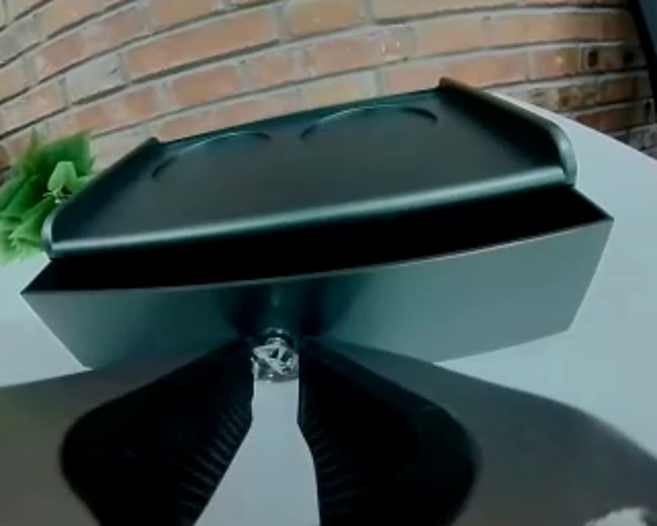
can see the drawer - Yes
the surface at (123, 19) camera distance - 0.28m
the surface at (201, 25) z-depth - 0.31m
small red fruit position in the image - No small red fruit in view
